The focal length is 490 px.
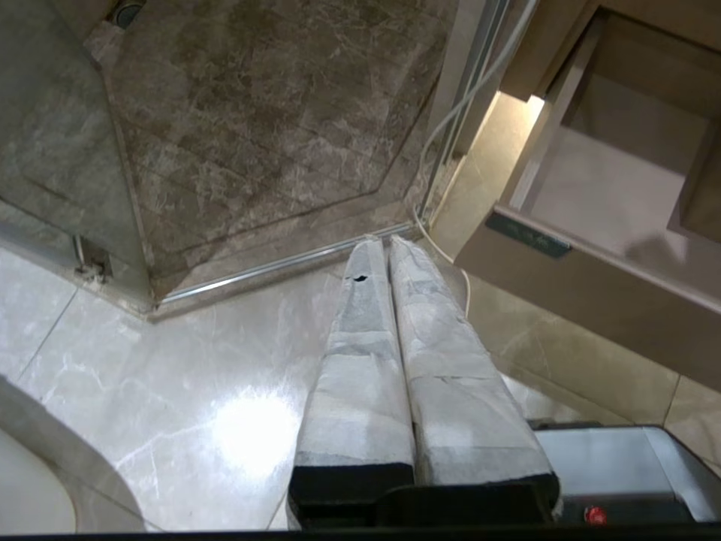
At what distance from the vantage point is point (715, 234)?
754 mm

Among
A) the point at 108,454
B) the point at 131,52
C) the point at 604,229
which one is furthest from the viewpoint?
the point at 131,52

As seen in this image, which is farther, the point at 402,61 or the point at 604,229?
the point at 402,61

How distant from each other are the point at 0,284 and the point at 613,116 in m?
1.178

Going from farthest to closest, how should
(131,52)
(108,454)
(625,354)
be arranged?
(131,52) → (625,354) → (108,454)

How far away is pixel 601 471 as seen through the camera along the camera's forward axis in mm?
695

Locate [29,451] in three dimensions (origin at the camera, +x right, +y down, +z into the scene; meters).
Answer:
(-0.616, 0.336, 0.877)

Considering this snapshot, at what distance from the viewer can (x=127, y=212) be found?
95.5 centimetres

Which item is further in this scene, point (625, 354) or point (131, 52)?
point (131, 52)

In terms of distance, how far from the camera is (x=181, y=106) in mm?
1062

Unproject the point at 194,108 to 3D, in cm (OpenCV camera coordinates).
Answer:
(-36.6, -35.3, 106.2)

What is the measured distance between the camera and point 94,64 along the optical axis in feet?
3.277

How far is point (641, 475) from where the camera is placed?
0.696 m

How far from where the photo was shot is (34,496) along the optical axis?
0.789m

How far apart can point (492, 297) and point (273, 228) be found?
1.521 feet

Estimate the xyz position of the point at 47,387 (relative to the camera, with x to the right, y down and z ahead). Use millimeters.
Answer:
(-600, 223, 906)

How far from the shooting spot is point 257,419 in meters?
0.910

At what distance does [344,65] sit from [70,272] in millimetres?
740

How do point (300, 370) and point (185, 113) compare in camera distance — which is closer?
point (300, 370)

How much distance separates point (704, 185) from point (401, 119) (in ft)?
1.882

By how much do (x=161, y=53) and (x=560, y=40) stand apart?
83.8cm

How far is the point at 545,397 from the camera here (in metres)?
0.950

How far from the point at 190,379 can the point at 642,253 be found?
31.68 inches
